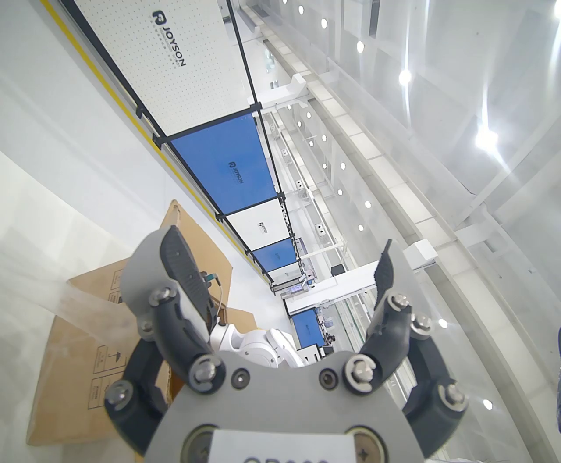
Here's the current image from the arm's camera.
The camera is separated from the spot at 104,298 by 0.26 m.
The distance separating the spot at 438,117 and the spot at 502,350 is roughly 5.08 m.
Along the camera's viewing axis, the spot at 345,231 is 7.76 m out.
From where the picture was taken, the spot at 175,184 is about 2.24 m away.
Depth-wise, of the spot at 337,240 and the spot at 438,117, the nearer is the spot at 438,117.
